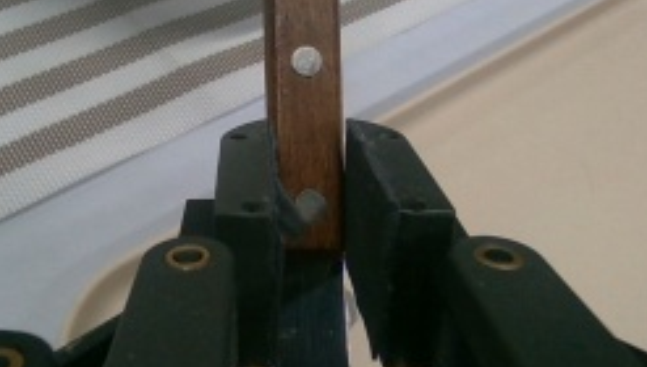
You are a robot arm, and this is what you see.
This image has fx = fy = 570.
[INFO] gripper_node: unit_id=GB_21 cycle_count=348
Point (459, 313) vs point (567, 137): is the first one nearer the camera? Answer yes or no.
yes
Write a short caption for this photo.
A black gripper holds a brown wooden handle with metal rivets.
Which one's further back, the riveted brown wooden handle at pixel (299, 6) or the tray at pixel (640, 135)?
tray
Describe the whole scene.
Two black gripper jaws close around a brown wooden handle with round metal rivets. A grey-and-white striped woven mat lies in the upper left, and a smooth beige surface with a raised edge fills the right side. A pale bluish strip runs diagonally between them.
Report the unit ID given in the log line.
The unit ID is GB_21.
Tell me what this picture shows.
The picture shows a riveted wooden handle between the dark jaws of a gripper, with a striped woven mat and a beige surface behind it.
